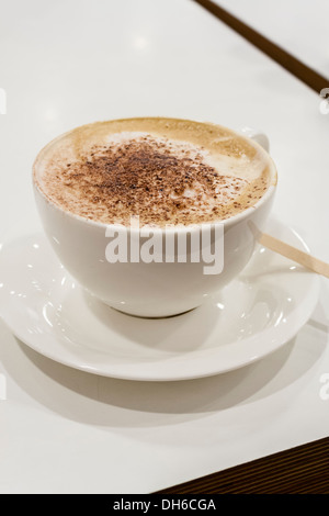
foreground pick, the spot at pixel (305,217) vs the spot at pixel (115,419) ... the spot at pixel (115,419)
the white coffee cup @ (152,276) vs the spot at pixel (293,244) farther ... the spot at pixel (293,244)
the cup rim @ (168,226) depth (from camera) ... 41 cm
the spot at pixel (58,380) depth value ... 43 cm
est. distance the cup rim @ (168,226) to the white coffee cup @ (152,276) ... 2 cm
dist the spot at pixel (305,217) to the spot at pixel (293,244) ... 7 cm
